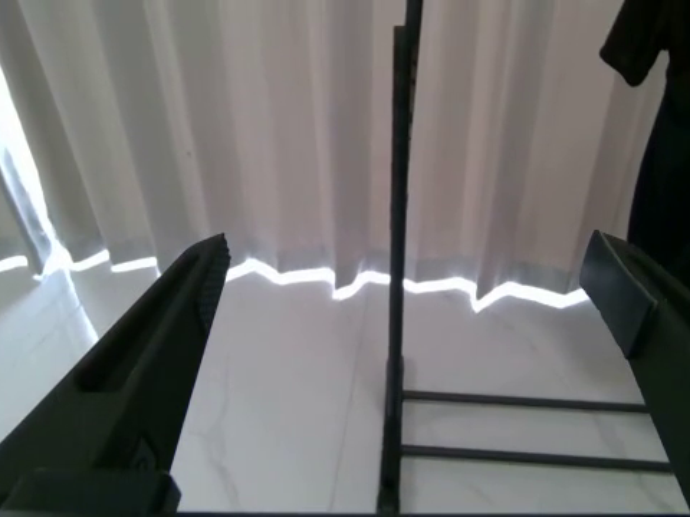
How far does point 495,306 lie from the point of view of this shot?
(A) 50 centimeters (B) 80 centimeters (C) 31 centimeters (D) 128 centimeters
(D)
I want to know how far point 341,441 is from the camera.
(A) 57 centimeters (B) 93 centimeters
(B)
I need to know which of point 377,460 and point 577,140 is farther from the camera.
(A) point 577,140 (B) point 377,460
(A)
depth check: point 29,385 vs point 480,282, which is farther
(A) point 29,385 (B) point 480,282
(B)
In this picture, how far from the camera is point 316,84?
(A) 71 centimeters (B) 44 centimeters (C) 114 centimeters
(C)
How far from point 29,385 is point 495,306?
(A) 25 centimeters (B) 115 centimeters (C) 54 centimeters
(B)
